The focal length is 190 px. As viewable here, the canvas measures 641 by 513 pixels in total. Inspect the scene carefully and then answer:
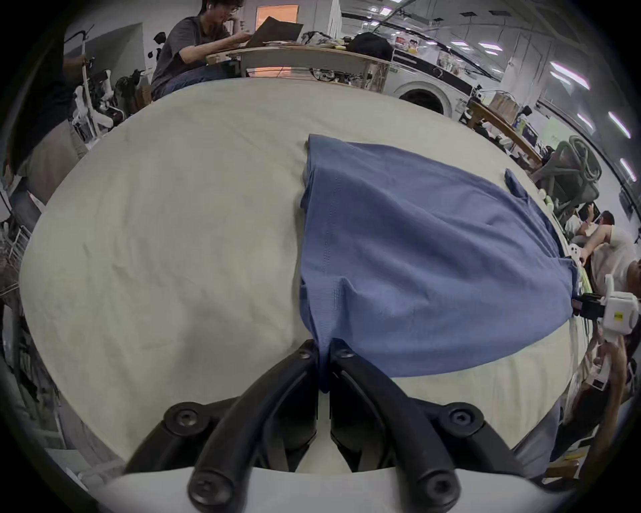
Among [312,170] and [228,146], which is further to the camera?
[228,146]

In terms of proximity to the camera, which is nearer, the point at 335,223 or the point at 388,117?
the point at 335,223

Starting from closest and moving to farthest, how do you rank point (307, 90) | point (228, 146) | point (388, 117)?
point (228, 146)
point (388, 117)
point (307, 90)

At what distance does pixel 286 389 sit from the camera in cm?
6.5

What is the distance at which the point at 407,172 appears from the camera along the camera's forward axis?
0.638 ft

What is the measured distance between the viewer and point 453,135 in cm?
40.5

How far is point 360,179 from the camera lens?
15.4cm

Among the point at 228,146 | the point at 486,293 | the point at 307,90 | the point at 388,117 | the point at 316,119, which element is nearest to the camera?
the point at 486,293

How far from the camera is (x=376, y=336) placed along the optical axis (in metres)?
0.131

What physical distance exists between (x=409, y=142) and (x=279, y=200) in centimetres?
26.8

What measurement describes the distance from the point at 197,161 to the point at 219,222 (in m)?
0.110

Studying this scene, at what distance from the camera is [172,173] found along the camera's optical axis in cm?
16.0

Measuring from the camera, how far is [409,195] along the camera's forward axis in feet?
0.581

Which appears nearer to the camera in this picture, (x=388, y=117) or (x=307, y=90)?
(x=388, y=117)

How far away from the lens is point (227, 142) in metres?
0.196

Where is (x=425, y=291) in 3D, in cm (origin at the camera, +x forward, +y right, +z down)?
(14.1, 8.7, 2.8)

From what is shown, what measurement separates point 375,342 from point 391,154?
0.211 metres

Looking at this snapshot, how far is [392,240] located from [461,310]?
9.6cm

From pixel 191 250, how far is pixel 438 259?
208 mm

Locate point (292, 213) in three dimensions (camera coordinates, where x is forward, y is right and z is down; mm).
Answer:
(150, -23, -35)

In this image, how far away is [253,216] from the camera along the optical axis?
5.60 inches

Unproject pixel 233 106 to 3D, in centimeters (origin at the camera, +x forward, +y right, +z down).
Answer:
(27.8, -17.7, -30.6)

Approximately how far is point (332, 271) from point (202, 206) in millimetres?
123
